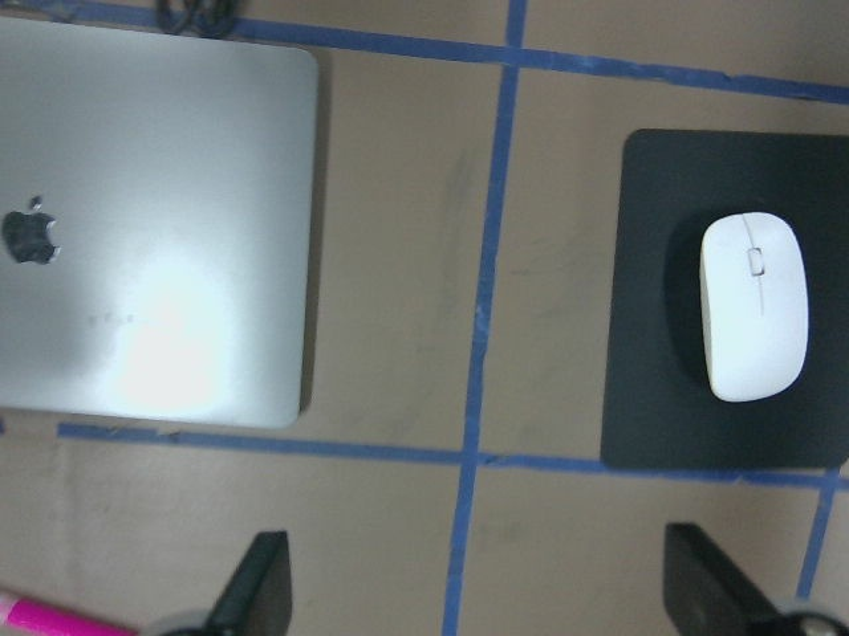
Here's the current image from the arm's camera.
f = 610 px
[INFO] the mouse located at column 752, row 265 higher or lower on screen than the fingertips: higher
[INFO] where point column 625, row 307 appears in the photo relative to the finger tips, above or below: above
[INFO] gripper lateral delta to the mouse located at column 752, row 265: right 17.3 centimeters
